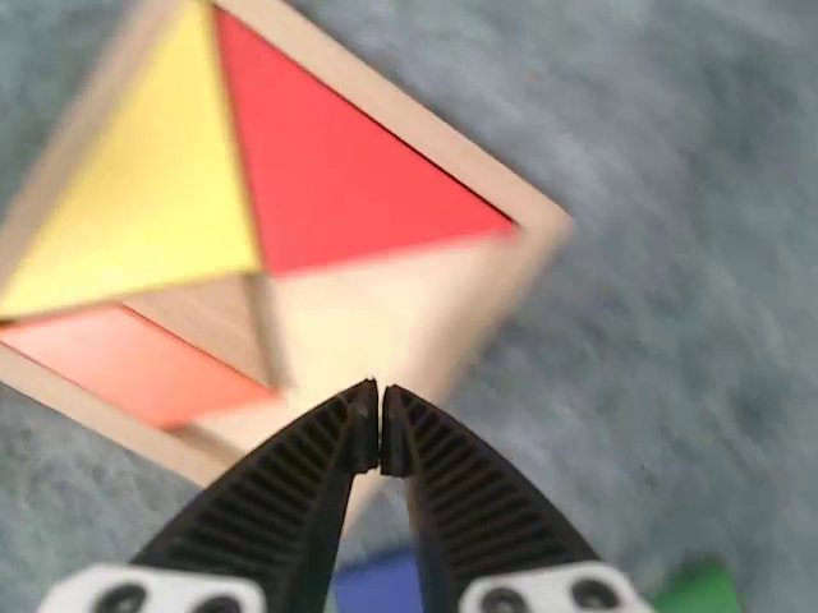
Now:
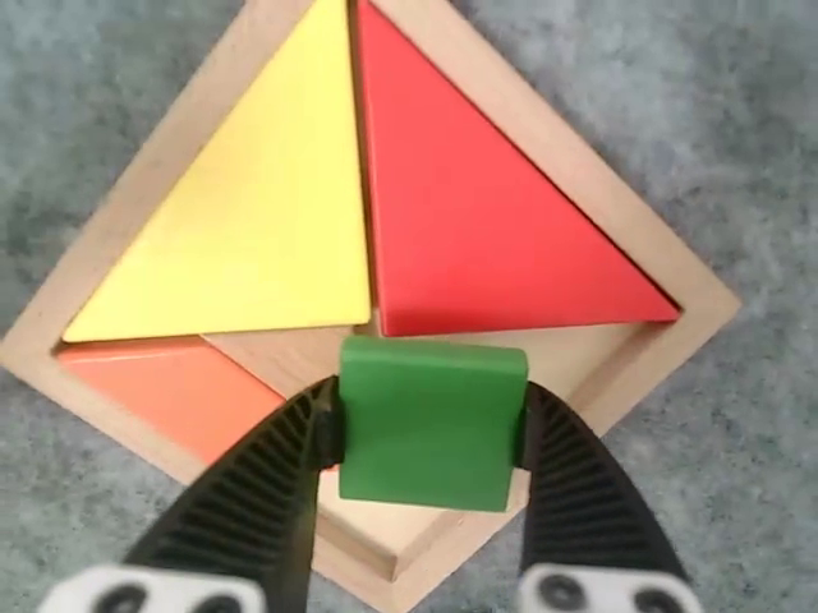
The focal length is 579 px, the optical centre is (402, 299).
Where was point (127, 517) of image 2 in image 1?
[71, 494]
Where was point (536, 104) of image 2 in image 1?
[368, 72]
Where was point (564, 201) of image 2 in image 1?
[406, 146]
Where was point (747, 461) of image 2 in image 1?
[617, 360]
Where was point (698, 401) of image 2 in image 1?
[561, 311]
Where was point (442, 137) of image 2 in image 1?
[299, 106]
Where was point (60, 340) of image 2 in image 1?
out of view
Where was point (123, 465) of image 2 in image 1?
[65, 442]
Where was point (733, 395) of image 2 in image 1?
[591, 301]
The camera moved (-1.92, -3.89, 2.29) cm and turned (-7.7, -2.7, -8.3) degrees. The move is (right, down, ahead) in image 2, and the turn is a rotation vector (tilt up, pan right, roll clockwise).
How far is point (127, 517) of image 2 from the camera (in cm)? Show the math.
In image 1: (71, 494)
Lens distortion: small
With the camera's turn undone = (71, 494) rotated by (7.7, 2.7, 8.3) degrees = (98, 363)
Parallax in y = 363 − 517 = -154 px
Pixels from centre = 363 − 299 = 64 px
Depth = (focal length × move down − pixels from centre × move ahead) / parallax = (579 × (-3.89) − 64 × 2.29) / (-154) = (-2252.31 − 146.56) / (-154) = -2398.87 / (-154) = 15.6 cm
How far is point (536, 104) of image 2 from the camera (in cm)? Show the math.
In image 1: (368, 72)
Lens distortion: small
With the camera's turn undone = (368, 72) rotated by (7.7, 2.7, 8.3) degrees = (435, -24)
Parallax in y = -24 − 104 = -128 px
Pixels from centre = -24 − 299 = -323 px
Depth = (focal length × move down − pixels from centre × move ahead) / parallax = (579 × (-3.89) − (-323) × 2.29) / (-128) = (-2252.31 − (-739.67)) / (-128) = -1512.64 / (-128) = 11.8 cm
